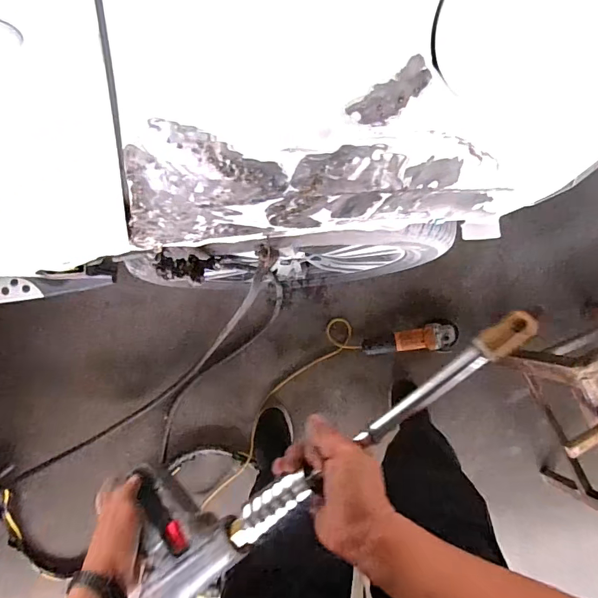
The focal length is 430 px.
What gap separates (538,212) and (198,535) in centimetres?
142.6

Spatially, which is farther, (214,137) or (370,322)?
(370,322)

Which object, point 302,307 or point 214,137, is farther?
point 302,307

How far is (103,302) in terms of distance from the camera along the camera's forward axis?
1.329 metres

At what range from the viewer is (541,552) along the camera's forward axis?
1.278 metres

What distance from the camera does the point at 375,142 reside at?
14.07 inches

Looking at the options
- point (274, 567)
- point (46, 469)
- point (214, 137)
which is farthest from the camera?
point (46, 469)

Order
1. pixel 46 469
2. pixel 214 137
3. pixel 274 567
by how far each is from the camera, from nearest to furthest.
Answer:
pixel 214 137
pixel 274 567
pixel 46 469

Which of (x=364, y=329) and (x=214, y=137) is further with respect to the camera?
(x=364, y=329)

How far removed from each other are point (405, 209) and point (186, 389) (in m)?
1.044

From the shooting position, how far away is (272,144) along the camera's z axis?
35.2 cm

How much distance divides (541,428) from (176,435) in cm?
111.8

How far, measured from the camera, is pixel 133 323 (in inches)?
53.14

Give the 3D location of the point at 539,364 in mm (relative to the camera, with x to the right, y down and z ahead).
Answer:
(567, 154, 990)

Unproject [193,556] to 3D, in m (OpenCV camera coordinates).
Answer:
(-0.122, 0.298, 0.505)

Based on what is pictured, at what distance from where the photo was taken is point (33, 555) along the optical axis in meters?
1.330

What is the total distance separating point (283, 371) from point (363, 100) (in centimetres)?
108.6

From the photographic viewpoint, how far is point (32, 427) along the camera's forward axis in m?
1.277

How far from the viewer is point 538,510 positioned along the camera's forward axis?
1296mm

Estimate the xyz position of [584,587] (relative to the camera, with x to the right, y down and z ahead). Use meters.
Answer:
(0.800, 0.810, 1.192)

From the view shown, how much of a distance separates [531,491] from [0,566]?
1.587 meters

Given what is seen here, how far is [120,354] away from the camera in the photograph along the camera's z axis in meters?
1.347

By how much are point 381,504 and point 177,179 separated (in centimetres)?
34.1
